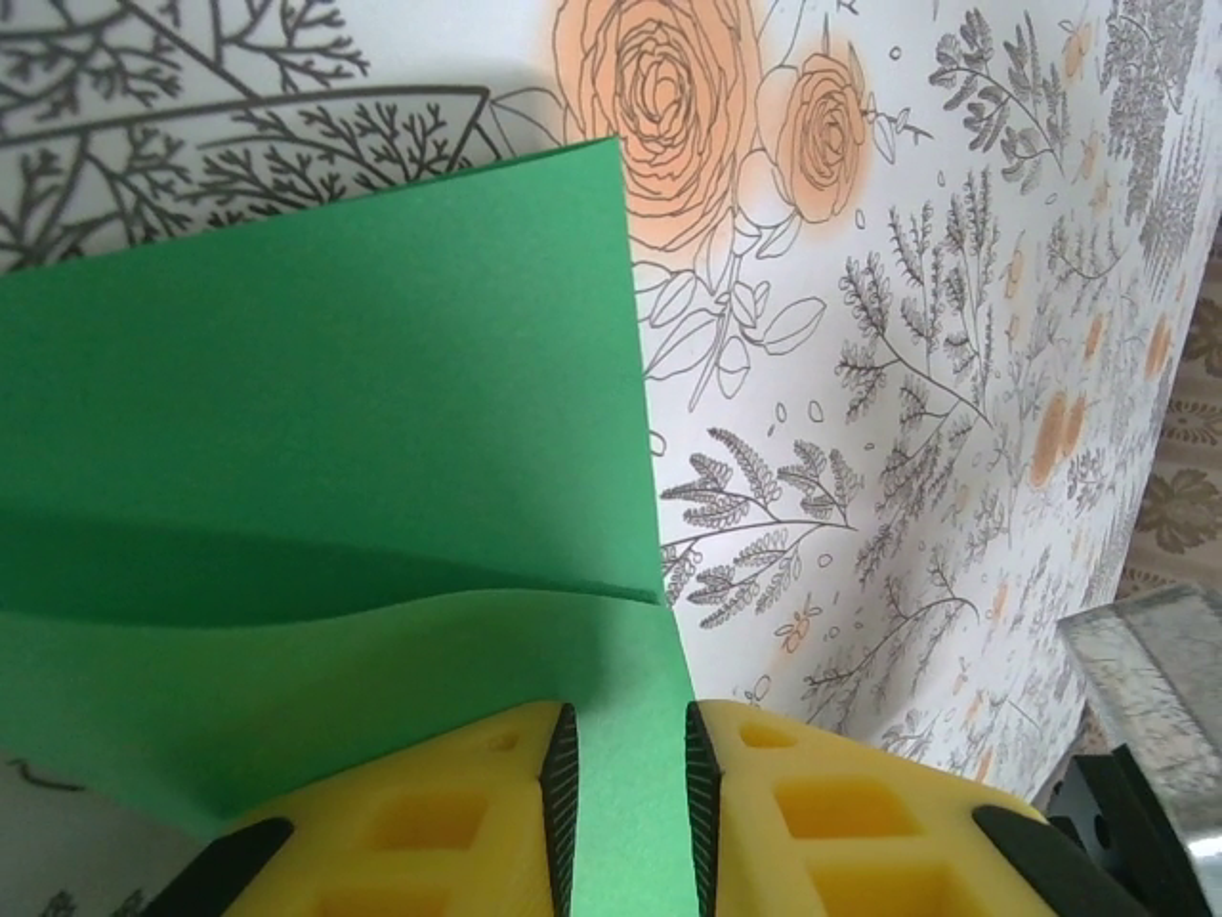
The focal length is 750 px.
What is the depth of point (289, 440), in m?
0.067
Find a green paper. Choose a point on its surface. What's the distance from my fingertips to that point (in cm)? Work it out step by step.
Where the fingertips would meet: pixel (631, 732), depth: about 9.4 cm
Green paper: pixel (392, 377), depth: about 7.2 cm
Forward = object depth - fingertip depth = 7.2 - 9.4 = -2.2 cm
Right of the fingertips: about -2.4 cm
Down from the fingertips: about -4.2 cm
Straight-line distance = sqrt(forward^2 + right^2 + down^2) = sqrt((-2.2)^2 + (-2.4)^2 + (-4.2)^2) = 5.3 cm
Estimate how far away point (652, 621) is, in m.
0.104
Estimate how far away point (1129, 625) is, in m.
0.117
